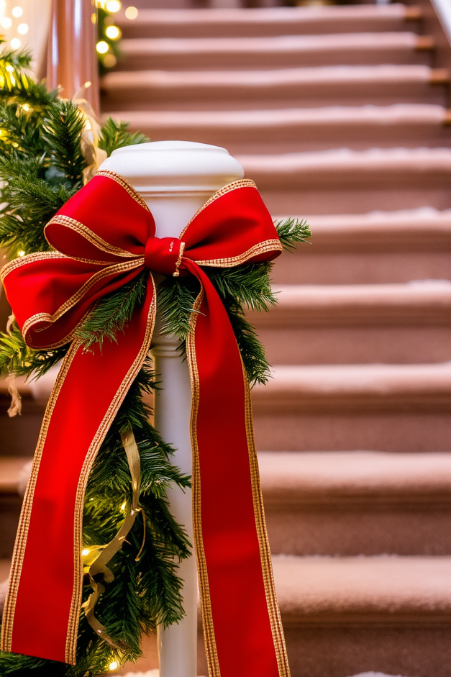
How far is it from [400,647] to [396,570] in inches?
5.1

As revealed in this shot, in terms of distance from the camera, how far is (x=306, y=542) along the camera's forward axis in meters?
1.69

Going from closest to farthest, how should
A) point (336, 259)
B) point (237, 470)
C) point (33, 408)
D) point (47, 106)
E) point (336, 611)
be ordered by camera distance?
point (237, 470) → point (47, 106) → point (336, 611) → point (33, 408) → point (336, 259)

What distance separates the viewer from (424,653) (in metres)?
1.52

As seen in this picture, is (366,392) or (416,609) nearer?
(416,609)

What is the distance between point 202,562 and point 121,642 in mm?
119

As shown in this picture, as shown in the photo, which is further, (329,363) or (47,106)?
(329,363)

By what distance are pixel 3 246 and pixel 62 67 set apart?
36cm

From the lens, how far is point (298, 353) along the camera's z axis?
2076 mm

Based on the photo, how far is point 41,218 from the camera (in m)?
0.97

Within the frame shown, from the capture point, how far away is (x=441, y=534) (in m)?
1.72

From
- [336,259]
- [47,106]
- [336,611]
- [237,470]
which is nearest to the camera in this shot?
[237,470]

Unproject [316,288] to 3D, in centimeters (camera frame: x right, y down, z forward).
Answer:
(21, -12, 212)

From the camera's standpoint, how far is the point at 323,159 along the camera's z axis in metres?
2.47

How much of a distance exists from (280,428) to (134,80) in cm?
147

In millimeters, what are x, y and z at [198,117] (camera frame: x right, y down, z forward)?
(-81, -652, 2656)

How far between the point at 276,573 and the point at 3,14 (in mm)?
1385

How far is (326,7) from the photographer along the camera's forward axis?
3.52m

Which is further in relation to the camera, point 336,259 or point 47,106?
point 336,259

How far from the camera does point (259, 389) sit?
6.06ft

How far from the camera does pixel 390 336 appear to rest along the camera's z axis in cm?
208

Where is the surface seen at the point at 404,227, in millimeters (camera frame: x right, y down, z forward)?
(438, -272, 2239)

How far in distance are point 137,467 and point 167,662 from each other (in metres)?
0.24
